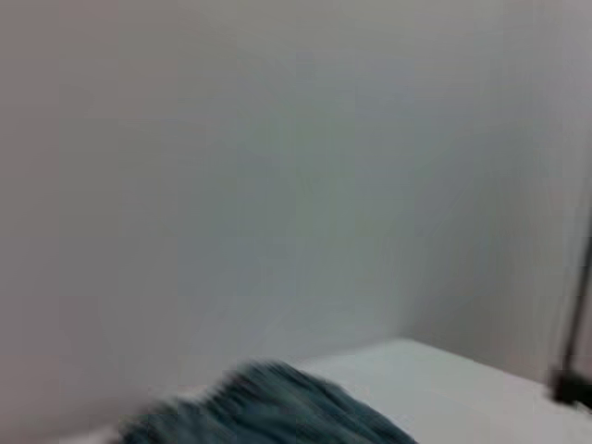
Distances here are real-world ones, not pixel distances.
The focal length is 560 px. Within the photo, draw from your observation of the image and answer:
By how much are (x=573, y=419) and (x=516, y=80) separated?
507 millimetres

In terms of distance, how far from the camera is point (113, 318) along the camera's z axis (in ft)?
1.385

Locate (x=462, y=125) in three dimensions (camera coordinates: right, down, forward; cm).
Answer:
(23.2, -13.2, 75.9)

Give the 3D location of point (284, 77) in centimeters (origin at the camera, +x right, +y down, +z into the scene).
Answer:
(-0.5, -13.3, 51.2)

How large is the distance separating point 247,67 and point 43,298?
244 millimetres

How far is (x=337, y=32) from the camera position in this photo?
55.3cm

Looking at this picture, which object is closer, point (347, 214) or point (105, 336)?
point (105, 336)

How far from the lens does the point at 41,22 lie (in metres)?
0.355

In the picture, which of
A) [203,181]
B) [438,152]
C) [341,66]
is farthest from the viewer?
[438,152]

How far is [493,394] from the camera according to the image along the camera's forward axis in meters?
0.612

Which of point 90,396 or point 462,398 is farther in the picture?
point 462,398

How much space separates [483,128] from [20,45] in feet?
2.073

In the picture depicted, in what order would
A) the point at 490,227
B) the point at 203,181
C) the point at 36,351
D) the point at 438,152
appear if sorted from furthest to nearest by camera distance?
the point at 490,227, the point at 438,152, the point at 203,181, the point at 36,351

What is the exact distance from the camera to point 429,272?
0.757 metres

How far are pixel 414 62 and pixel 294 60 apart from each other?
200 millimetres

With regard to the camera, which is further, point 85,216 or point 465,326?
point 465,326

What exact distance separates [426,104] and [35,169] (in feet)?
1.558

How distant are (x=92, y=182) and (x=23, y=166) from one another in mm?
47

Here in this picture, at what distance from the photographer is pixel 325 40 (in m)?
0.543

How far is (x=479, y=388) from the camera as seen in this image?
0.624 m

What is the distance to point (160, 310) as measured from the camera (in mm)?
452

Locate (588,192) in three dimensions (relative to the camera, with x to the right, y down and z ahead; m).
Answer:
(0.623, -0.065, 1.185)

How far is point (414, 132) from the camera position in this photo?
2.228 feet
